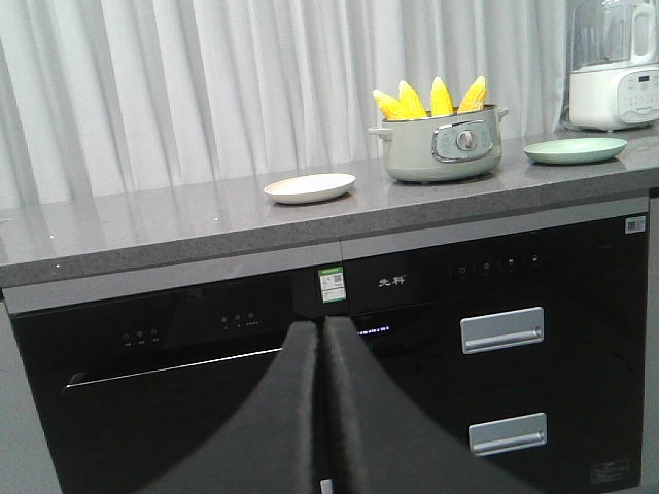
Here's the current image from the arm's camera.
Judging by eye, the surface at column 541, row 319 is 1.012 m from the camera.
The surface at column 269, row 49 has a depth from the camera of 1.437 m.
The depth gap between the surface at column 496, row 323 and the farther surface at column 244, row 87 is 0.464 m.
The surface at column 636, row 359 sits 1.057 m from the camera.
Seen from the camera, the surface at column 202, row 284 lies at a depth of 0.923 m.
From the lens, the surface at column 626, row 321 is about 1.033 m away.
